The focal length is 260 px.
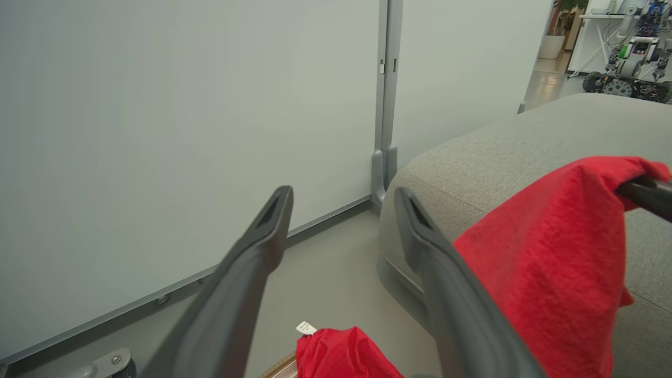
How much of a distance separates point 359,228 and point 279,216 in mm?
764

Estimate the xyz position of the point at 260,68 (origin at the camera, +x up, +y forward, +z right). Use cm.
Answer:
(22.4, 50.5, -15.1)

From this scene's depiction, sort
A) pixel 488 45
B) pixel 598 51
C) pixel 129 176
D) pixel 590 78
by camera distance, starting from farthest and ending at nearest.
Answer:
pixel 598 51 → pixel 590 78 → pixel 488 45 → pixel 129 176

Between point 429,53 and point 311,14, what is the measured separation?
0.412 metres

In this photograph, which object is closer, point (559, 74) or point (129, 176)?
point (129, 176)

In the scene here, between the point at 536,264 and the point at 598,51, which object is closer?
the point at 536,264

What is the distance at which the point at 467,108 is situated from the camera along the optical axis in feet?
3.303

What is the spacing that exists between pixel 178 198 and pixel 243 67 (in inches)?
11.48

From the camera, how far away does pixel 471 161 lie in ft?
1.538

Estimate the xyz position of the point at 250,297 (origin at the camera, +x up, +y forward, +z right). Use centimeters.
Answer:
(-3.2, 6.9, -2.3)

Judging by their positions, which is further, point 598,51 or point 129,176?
point 598,51

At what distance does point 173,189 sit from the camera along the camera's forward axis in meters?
0.499

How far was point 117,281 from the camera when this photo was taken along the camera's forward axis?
50.1 centimetres

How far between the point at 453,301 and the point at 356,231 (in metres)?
0.770

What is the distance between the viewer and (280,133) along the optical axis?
1.930 feet

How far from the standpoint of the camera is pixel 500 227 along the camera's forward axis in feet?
0.566

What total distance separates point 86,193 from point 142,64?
23.9 cm

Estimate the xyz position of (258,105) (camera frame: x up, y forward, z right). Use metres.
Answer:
(0.158, 0.532, -0.164)

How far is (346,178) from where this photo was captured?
773 millimetres

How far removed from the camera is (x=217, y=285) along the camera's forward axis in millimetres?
64

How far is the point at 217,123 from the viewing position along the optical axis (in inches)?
19.62

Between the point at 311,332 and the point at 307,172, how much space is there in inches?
15.05

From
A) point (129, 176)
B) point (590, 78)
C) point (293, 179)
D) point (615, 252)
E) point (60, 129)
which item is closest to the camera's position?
point (615, 252)
